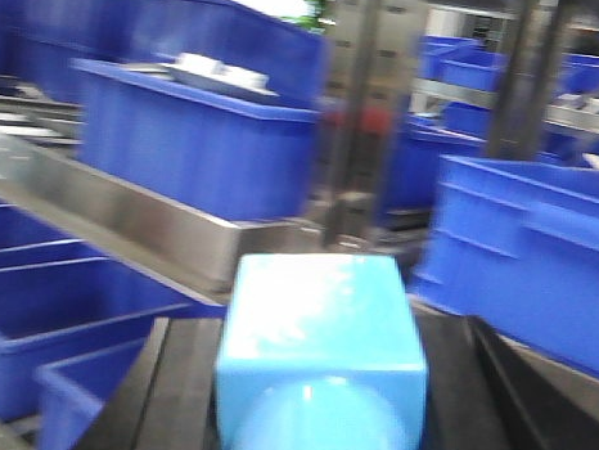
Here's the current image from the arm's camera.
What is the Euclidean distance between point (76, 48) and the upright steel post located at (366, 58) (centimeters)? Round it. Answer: Roughly 110 centimeters in a straight line.
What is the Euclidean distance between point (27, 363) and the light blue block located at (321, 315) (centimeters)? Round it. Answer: Roughly 127 centimeters in a straight line.
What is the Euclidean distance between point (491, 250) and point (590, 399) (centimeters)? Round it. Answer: Roughly 16 centimeters in a straight line.
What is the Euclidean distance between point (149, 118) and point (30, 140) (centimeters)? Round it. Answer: Roughly 40 centimeters in a straight line.
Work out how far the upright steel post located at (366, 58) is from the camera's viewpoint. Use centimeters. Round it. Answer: 79 centimeters or so.
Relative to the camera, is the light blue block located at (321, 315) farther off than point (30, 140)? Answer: no
